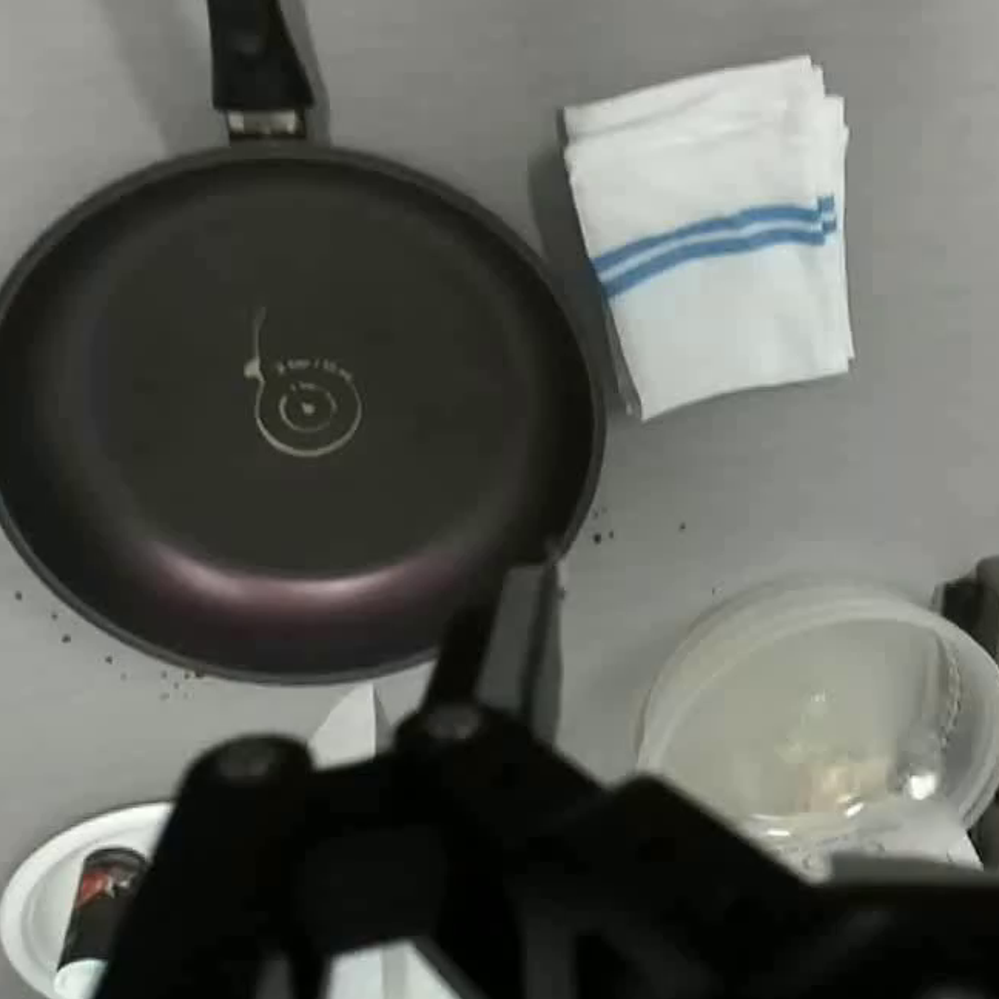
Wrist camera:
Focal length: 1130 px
how wide the towel at (x=702, y=153) is?
Options: 138 mm | 293 mm
138 mm
distance from camera to the towel at (x=702, y=153)?
Options: 279 mm | 583 mm
583 mm
What depth does the camera see the round black pan at (x=290, y=404) at?
Options: 603 mm | 317 mm
603 mm
